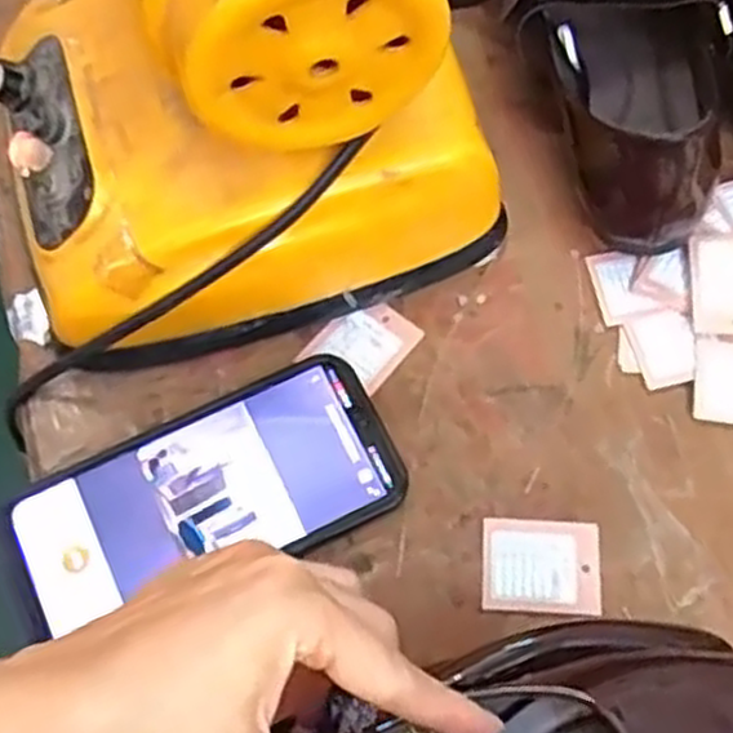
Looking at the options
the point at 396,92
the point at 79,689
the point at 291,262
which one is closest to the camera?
the point at 79,689

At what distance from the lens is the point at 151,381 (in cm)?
43.3

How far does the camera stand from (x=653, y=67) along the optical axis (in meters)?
0.47

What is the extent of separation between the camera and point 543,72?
17.71 inches

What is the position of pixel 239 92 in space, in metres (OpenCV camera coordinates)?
(-0.043, -0.094, 0.320)

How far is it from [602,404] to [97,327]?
0.739ft

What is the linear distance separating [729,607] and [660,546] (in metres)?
0.04

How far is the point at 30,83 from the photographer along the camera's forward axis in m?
0.42

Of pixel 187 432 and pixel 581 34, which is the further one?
pixel 581 34

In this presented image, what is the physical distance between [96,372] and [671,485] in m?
0.26

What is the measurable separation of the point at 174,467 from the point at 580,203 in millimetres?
232

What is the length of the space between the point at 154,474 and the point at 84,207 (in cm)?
11.7

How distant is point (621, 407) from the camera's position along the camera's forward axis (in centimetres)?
42.2

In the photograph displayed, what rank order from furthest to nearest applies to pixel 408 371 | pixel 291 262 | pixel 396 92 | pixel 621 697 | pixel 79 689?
pixel 408 371, pixel 291 262, pixel 396 92, pixel 621 697, pixel 79 689

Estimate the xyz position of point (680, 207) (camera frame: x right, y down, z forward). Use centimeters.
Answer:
(14.8, -7.5, 43.3)

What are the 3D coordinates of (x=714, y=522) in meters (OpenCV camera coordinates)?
(0.152, 0.068, 0.400)

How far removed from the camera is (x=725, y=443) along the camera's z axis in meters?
0.41

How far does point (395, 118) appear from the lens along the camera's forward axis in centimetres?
36.8

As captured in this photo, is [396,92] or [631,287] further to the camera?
[631,287]

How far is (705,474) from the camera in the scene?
0.41 metres

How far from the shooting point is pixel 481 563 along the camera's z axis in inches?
15.56

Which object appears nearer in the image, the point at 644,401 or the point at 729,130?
the point at 644,401

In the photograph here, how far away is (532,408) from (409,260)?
0.09 metres
